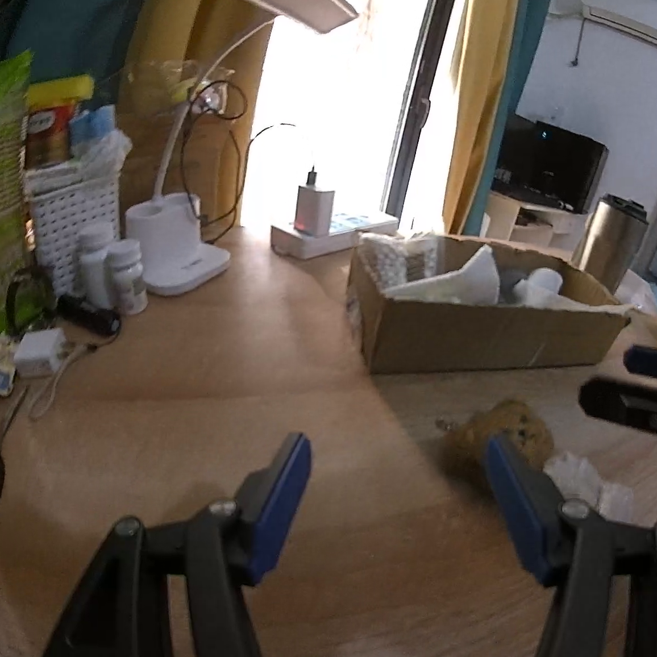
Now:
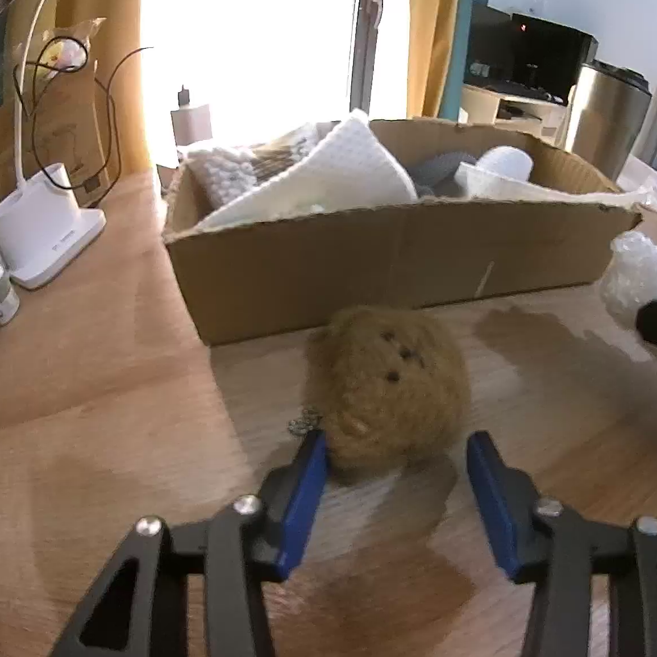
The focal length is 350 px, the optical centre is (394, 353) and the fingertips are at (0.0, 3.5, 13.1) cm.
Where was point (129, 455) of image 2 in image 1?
[312, 435]
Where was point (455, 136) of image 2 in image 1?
[514, 257]
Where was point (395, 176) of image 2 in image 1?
[495, 287]
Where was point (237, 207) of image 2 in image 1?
[409, 287]
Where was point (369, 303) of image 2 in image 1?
[473, 362]
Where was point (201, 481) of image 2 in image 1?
[381, 453]
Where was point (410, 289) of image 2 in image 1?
[495, 357]
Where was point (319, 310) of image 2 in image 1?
[447, 361]
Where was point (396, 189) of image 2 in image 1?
[491, 294]
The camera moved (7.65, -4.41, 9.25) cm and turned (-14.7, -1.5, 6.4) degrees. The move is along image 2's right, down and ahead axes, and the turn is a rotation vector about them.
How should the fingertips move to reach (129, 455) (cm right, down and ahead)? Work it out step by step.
Same point in image 1: (312, 435)
Lens distortion: too large to triangulate
Depth by eye ≈ 11.3 cm
Right of the camera ≈ -11.4 cm
Down from the camera ≈ 4.4 cm
From the fingertips = (right, down, depth) - fingertips = (-11.4, 4.4, 11.3) - (0.0, 3.5, 13.1) = (-11.4, 0.9, -1.8) cm
Between the fingers? no
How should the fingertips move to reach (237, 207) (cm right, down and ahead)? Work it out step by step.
Same point in image 1: (409, 287)
Lens distortion: too large to triangulate
Depth by eye ≈ 13.0 cm
Right of the camera ≈ -6.8 cm
Down from the camera ≈ -6.3 cm
From the fingertips = (right, down, depth) - fingertips = (-6.8, -6.3, 13.0) - (0.0, 3.5, 13.1) = (-6.8, -9.8, -0.1) cm
Between the fingers? no
